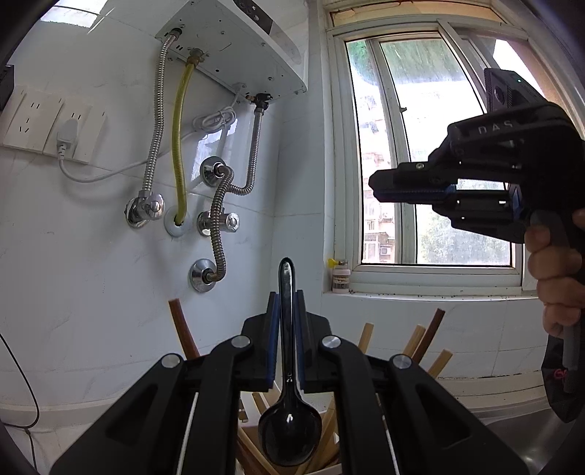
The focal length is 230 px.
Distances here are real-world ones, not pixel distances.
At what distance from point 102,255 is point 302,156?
0.514 m

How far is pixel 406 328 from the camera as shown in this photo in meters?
0.400

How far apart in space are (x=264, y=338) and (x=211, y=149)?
423 millimetres

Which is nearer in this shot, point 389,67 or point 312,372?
point 312,372

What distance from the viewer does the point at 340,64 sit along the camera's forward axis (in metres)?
0.607

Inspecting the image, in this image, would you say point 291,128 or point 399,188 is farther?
point 291,128

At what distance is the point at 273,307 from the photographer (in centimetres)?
10.7

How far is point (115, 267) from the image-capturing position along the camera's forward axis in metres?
0.256

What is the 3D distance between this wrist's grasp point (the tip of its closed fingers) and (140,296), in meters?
0.288

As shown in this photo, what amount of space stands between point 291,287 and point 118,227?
0.292 metres

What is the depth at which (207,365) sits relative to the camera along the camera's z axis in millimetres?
66

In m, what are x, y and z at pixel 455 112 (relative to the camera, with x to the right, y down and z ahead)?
(0.502, -0.402, 0.450)

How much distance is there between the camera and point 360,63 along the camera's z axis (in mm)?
600

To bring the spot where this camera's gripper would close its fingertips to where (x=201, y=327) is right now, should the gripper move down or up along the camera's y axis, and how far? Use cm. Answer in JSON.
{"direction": "down", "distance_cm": 12.5}

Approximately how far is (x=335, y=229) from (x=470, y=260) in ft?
1.237

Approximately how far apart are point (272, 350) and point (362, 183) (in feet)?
1.882

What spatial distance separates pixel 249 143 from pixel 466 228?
49.2cm

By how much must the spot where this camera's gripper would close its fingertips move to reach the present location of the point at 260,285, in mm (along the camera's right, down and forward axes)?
(-73, 65, 420)

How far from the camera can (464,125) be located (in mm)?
76

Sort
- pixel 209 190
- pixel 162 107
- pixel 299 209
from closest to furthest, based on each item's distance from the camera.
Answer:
1. pixel 162 107
2. pixel 209 190
3. pixel 299 209

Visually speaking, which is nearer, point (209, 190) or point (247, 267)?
point (209, 190)

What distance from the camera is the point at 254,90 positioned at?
0.420 m

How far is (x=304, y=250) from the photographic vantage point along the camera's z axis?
54.3 centimetres

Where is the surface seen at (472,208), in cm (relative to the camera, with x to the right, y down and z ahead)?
(13.1, -2.6, 11.9)

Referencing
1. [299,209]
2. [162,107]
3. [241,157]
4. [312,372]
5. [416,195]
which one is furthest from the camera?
[299,209]

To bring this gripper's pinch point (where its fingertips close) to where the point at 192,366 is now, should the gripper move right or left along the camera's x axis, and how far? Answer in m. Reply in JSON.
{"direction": "left", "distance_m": 0.037}

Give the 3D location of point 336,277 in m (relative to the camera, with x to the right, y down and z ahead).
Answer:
(0.110, 0.077, 0.516)
